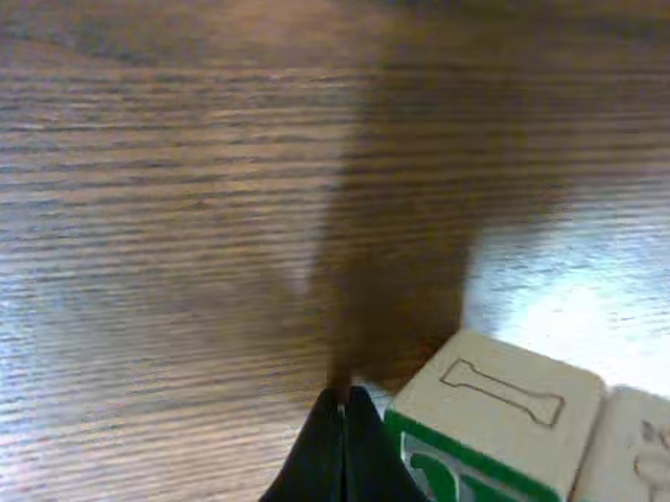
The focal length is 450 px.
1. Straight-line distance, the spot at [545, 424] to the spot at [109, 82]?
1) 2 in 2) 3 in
2)
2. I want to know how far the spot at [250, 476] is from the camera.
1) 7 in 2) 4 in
2)
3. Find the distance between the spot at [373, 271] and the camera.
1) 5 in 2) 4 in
2)
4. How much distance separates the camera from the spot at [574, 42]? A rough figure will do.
3 in
